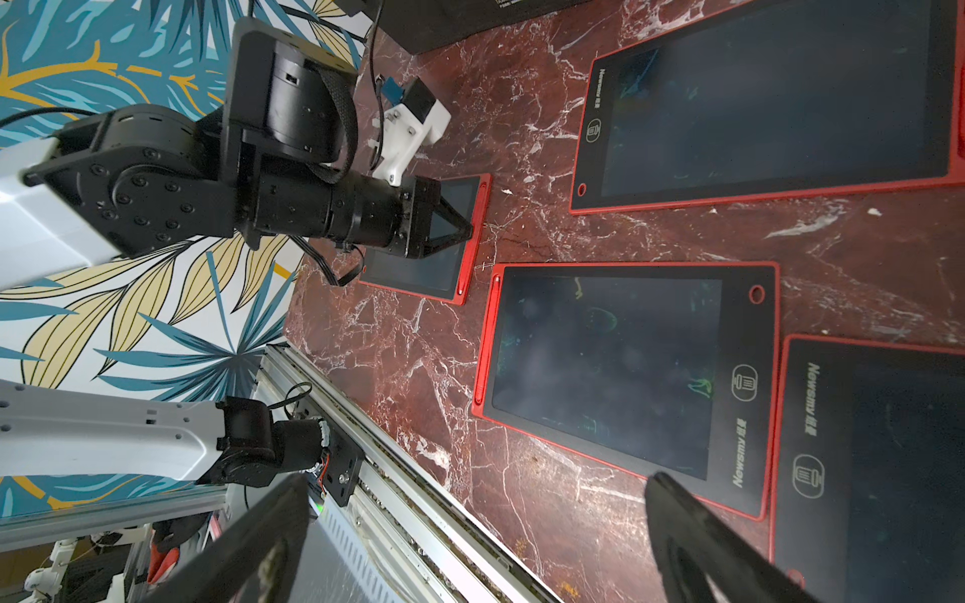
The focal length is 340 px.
Input: How far sideways, vertically and forward or back is the writing tablet at [789, 97] from the tool tip (centimetres)?
Output: Head 20.4 centimeters right, 9.8 centimeters up and 19.1 centimeters forward.
Input: distance gripper fingertips→the small tablet at [628, 357] (centimetres)?
Output: I'd put it at 19.6 centimeters.
